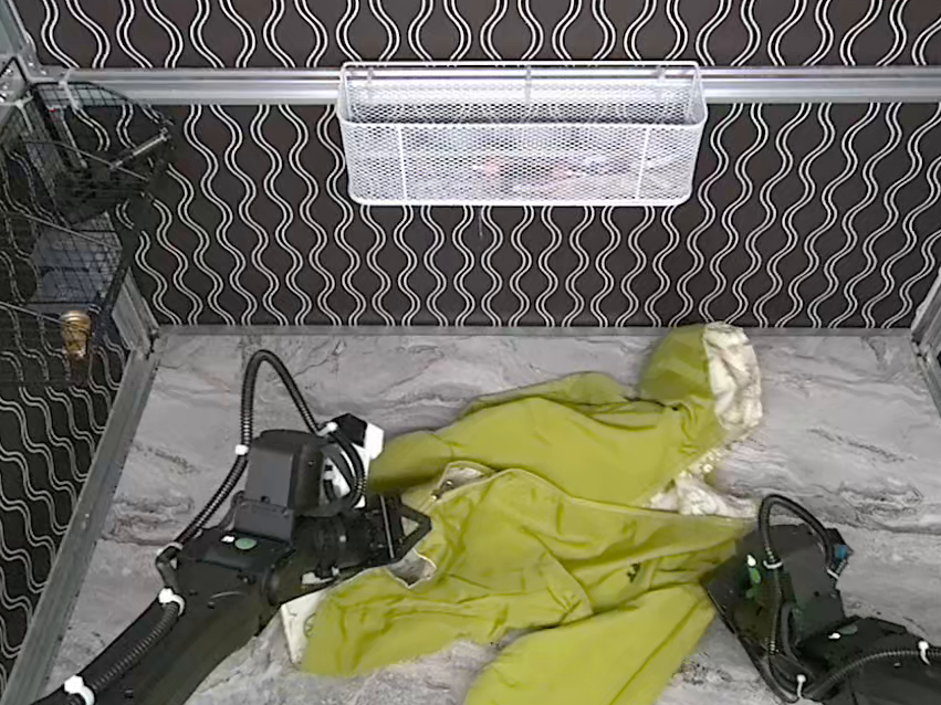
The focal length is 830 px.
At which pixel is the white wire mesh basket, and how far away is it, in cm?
(620, 143), 95.9 cm
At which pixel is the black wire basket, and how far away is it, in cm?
(20, 259), 95.5 cm
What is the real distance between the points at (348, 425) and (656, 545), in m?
0.395
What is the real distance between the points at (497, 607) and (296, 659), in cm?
22.6
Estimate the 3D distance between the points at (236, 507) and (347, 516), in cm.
11.2
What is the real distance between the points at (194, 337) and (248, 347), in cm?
9.1
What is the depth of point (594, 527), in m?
1.005
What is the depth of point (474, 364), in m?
1.173
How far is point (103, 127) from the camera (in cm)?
100.9
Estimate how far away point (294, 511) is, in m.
0.667
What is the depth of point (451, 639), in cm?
90.2
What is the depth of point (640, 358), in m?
1.184
